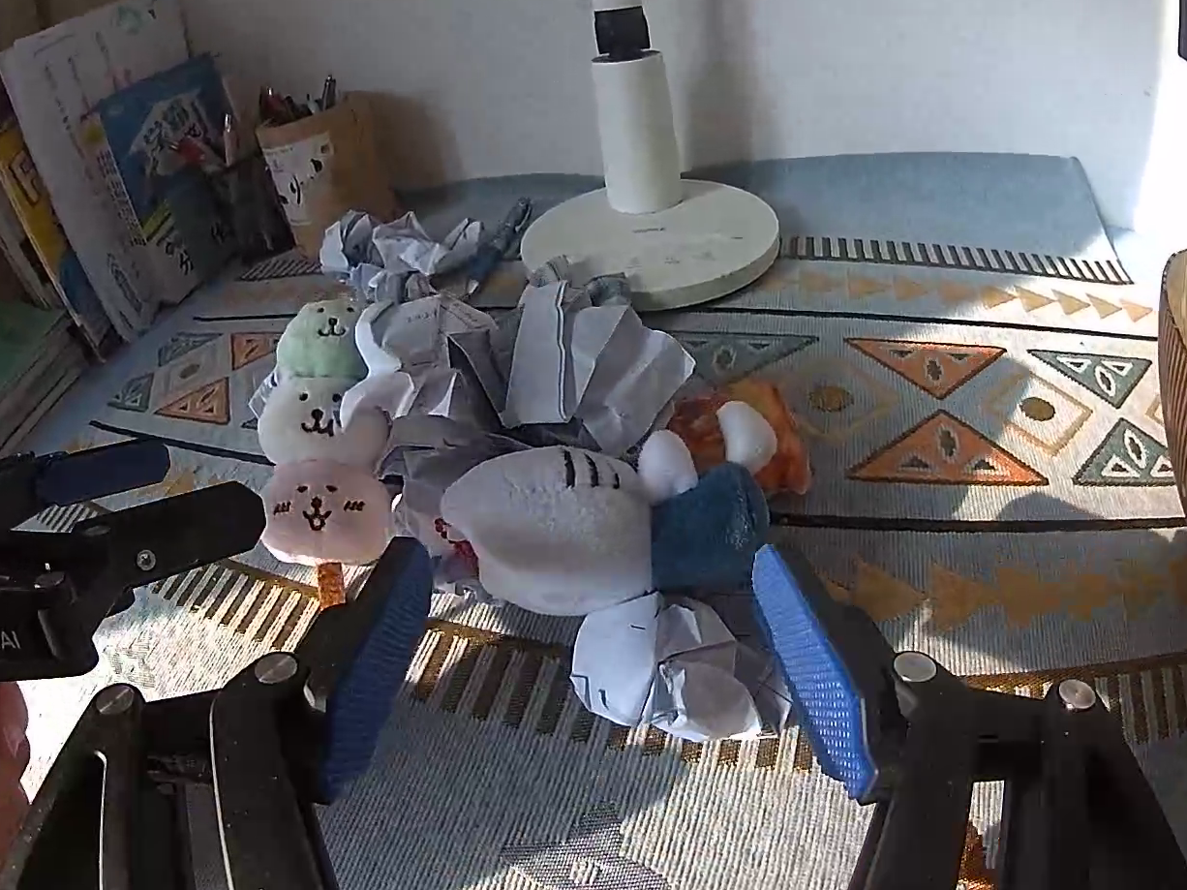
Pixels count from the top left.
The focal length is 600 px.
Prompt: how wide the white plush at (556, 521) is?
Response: around 4.2 centimeters

